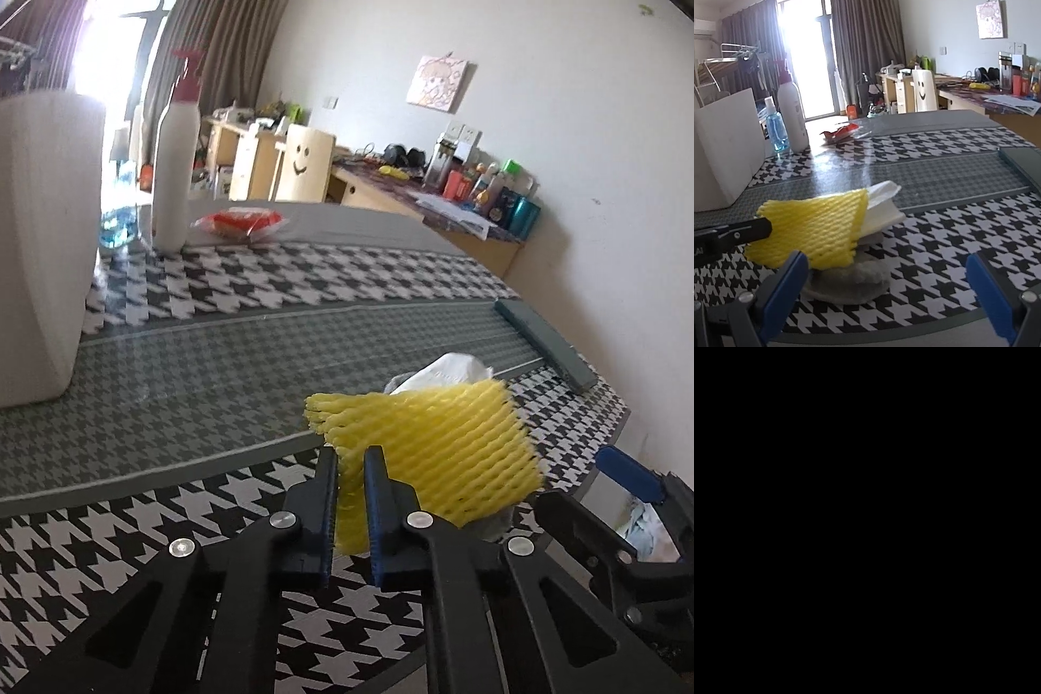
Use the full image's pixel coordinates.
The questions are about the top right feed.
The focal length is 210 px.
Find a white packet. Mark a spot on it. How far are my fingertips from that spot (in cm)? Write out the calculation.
Where the fingertips would meet: at (888, 253), depth ≈ 12.9 cm
White packet: at (883, 202), depth ≈ 18.0 cm
Ahead = object depth − fingertip depth = 18.0 − 12.9 = 5.1 cm
Right of the fingertips ≈ -0.4 cm
Down from the fingertips ≈ -3.1 cm
Distance = √(ahead² + right² + down²) = √(5.1² + (-0.4)² + (-3.1)²) = 6.0 cm
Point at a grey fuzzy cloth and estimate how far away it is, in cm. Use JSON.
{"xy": [849, 280], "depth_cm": 13.8}
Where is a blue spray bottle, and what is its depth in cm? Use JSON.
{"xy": [775, 127], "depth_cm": 39.7}
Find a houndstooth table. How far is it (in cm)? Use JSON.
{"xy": [954, 236], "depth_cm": 18.6}
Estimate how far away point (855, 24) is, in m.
2.680
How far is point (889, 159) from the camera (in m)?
0.327
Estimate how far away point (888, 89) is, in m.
2.431
